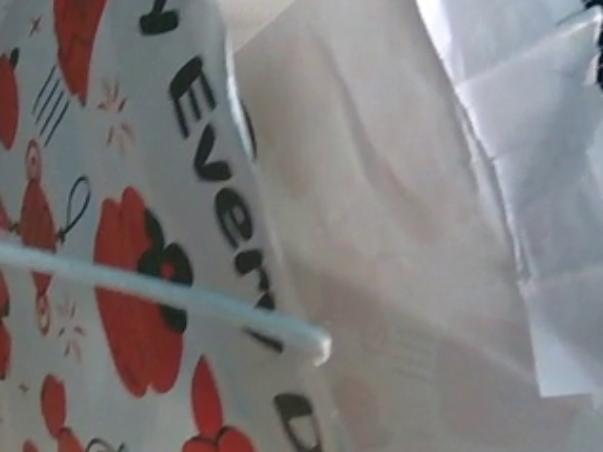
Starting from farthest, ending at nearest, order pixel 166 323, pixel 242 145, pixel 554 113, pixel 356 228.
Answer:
pixel 356 228 > pixel 554 113 > pixel 166 323 > pixel 242 145

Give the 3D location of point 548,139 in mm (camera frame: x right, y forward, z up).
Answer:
(81, 239, 28)

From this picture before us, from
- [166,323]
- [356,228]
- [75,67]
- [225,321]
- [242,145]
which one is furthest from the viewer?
[356,228]

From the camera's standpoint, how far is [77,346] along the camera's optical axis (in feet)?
0.764

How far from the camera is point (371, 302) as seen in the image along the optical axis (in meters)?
0.314

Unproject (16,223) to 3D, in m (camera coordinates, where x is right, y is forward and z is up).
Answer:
(-0.105, 0.273, 0.001)

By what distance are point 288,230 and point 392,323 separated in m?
0.072

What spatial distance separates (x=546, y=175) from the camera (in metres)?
0.240

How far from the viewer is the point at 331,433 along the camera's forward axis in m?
0.132

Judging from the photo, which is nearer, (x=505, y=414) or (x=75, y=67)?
(x=75, y=67)

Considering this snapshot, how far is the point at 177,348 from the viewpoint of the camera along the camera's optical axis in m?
0.185

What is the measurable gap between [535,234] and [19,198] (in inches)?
7.12

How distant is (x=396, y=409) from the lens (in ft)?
0.991

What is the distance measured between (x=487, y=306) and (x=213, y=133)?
15.0 cm

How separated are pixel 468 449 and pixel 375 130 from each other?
126mm

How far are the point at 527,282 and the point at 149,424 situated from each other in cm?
13.1

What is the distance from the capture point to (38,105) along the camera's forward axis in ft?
0.797

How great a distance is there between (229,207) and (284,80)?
18.4cm

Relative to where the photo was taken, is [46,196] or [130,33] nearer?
[130,33]

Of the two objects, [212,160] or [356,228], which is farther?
[356,228]

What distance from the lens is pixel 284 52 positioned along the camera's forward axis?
1.055ft

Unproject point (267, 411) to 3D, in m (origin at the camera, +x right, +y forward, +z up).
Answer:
(-0.007, 0.156, -0.038)

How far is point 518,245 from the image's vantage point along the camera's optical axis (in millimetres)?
252
